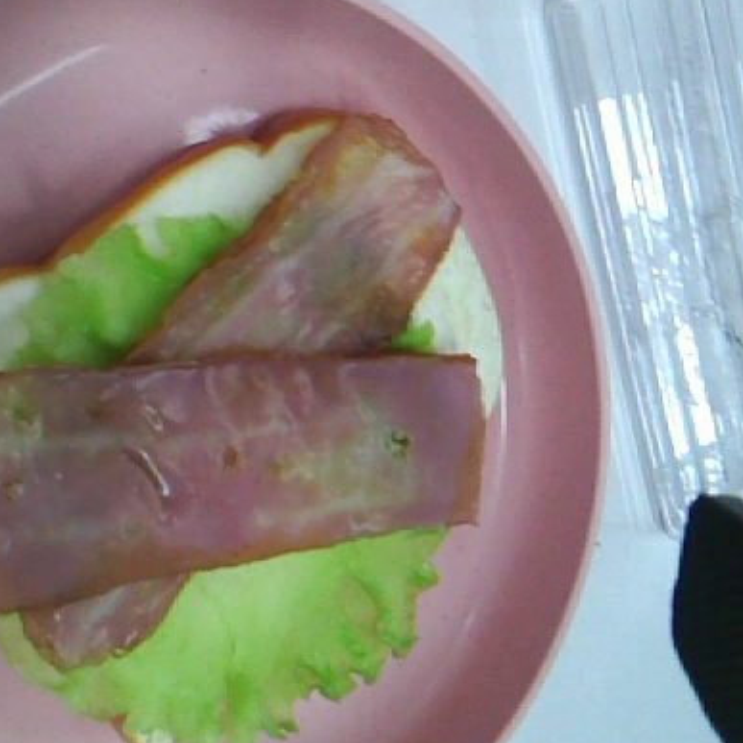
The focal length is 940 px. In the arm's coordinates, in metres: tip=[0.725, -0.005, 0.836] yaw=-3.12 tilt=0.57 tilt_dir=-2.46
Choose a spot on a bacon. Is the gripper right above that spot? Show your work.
Bacon: pixel (83, 484)
Spot straight below the gripper: (125, 472)
Error right in the image ≈ -0.008 m
Error up in the image ≈ -0.002 m
Image right, in the arm's axes = (cos(yaw), sin(yaw)) = (cos(-3.12), sin(-3.12)) = (-1.000, -0.022)
Image up, in the arm's axes = (-sin(yaw), cos(yaw)) = (0.022, -1.000)
Move = error right × image right + error up × image up = -0.008 × (-1.000, -0.022) + (-0.002) × (0.022, -1.000) = (0.008, 0.002) m
Goal = tip + move = (0.725, -0.005) + (0.008, 0.002) = (0.733, -0.003) m
Length of the move = √(0.008² + 0.002²) = 0.008 m
Lined up (within 0.02 m)? 0.008 < 0.02, so yes
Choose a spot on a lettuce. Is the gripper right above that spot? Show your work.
Lettuce: pixel (263, 634)
Spot straight below the gripper: (125, 472)
Error right in the image ≈ 0.035 m
Error up in the image ≈ -0.040 m
Image right, in the arm's axes = (cos(yaw), sin(yaw)) = (cos(-3.12), sin(-3.12)) = (-1.000, -0.022)
Image up, in the arm's axes = (-sin(yaw), cos(yaw)) = (0.022, -1.000)
Move = error right × image right + error up × image up = 0.035 × (-1.000, -0.022) + (-0.040) × (0.022, -1.000) = (-0.036, 0.039) m
Goal = tip + move = (0.725, -0.005) + (-0.036, 0.039) = (0.689, 0.034) m
Length of the move = √((-0.036)² + 0.039²) = 0.053 m
Lined up (within 0.02 m)? 0.053 ≥ 0.02, so no
